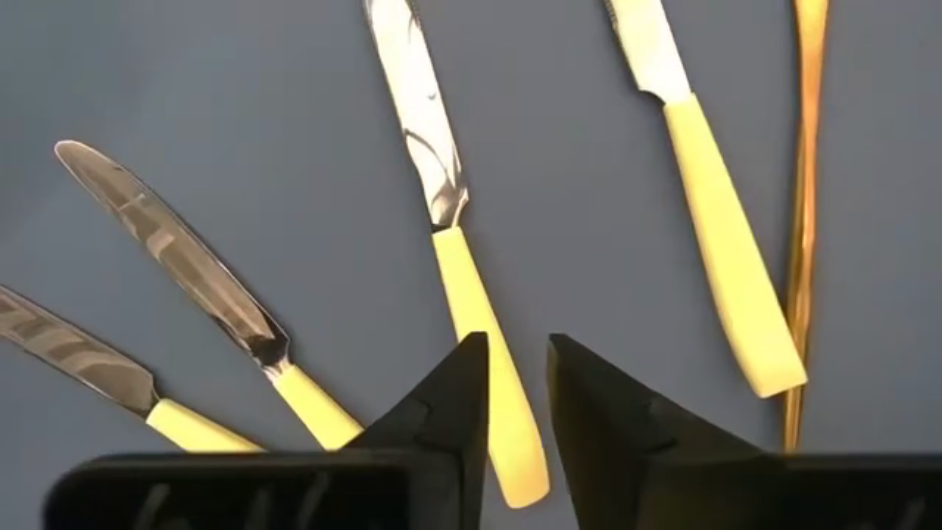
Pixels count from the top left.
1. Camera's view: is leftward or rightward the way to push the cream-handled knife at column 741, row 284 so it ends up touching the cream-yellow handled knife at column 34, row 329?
leftward
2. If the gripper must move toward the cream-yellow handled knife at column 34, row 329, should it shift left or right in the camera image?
left
